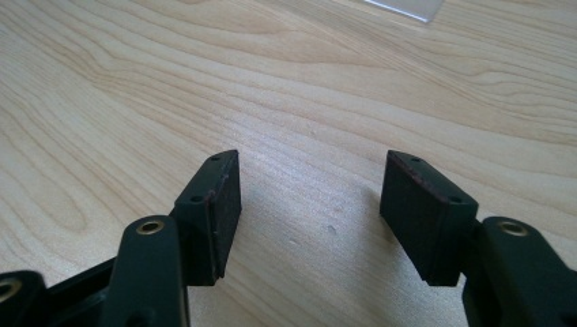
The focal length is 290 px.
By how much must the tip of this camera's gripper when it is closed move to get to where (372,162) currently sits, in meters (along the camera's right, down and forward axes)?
(0.026, -0.004, 0.008)

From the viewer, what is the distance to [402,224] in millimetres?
81

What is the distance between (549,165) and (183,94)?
158 millimetres

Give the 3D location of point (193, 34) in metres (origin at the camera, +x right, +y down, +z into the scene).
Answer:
(-0.049, -0.069, 0.156)

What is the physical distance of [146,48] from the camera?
15.0cm

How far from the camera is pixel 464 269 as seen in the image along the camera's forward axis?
0.067 metres

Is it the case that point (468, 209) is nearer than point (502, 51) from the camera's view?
Yes

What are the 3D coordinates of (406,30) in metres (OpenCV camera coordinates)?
(0.065, -0.072, 0.157)

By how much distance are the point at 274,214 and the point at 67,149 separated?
0.091 metres

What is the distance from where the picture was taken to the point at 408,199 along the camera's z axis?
7.7 centimetres

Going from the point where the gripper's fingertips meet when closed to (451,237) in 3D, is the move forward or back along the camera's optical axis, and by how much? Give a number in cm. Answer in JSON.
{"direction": "back", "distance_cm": 4.5}

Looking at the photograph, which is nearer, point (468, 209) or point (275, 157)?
point (468, 209)

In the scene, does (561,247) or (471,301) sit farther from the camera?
(561,247)

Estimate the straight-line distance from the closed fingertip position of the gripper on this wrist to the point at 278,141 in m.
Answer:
0.022

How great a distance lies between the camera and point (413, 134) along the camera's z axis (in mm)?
125

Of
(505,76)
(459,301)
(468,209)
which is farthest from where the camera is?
(505,76)

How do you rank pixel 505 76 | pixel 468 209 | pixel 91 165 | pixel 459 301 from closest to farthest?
pixel 468 209 → pixel 459 301 → pixel 91 165 → pixel 505 76

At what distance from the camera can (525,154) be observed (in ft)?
0.393

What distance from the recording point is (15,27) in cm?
15.9

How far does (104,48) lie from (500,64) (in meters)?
0.202

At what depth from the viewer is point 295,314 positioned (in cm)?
9.1

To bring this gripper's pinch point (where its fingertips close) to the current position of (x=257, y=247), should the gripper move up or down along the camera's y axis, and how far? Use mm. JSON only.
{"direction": "down", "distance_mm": 25}

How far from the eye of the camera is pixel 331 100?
13.4 cm

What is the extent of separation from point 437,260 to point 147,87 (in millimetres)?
135

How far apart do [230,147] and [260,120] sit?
18 mm

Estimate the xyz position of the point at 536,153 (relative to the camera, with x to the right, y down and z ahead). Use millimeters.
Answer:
(104, -4, 120)

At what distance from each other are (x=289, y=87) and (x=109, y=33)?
0.341ft
